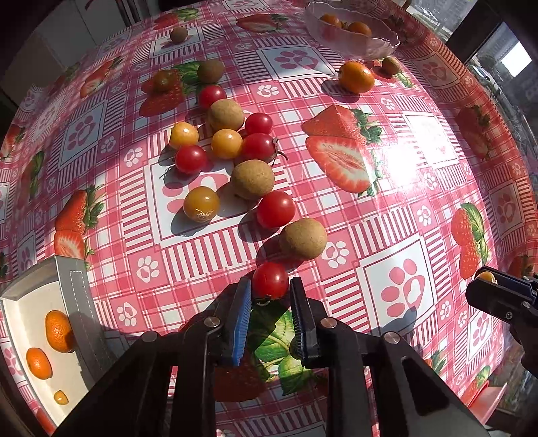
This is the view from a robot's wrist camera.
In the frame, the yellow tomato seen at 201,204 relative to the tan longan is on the left.
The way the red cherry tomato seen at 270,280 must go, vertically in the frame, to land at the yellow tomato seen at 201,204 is up.
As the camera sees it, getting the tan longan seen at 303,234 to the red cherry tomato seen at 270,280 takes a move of 1.9 centimeters to the left, 2.6 centimeters down and 0.0 centimeters back.
